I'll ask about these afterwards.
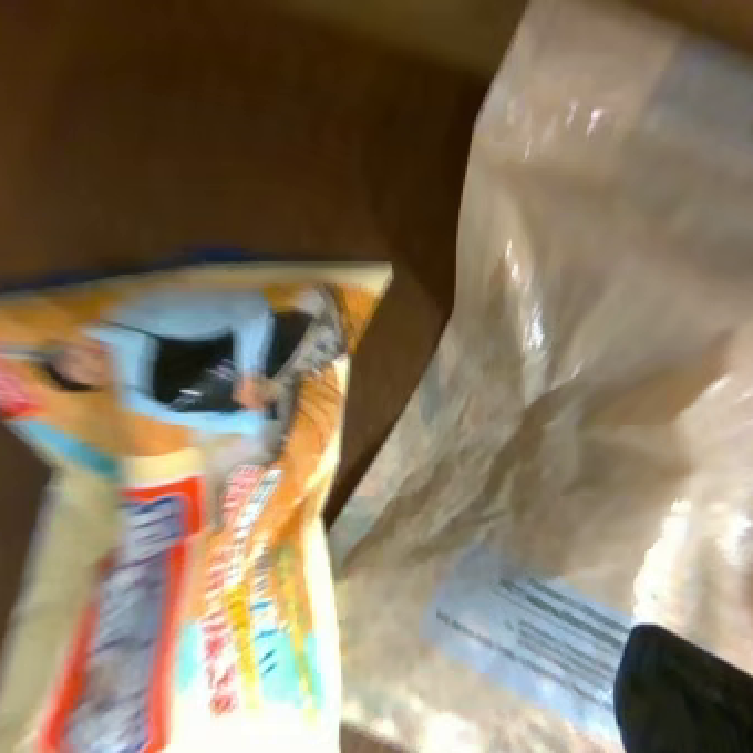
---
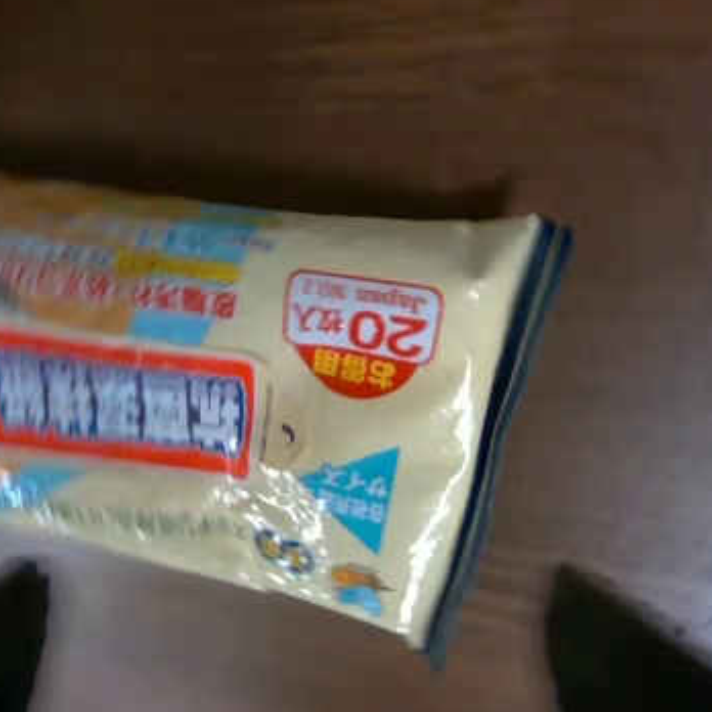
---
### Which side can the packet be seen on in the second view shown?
Left

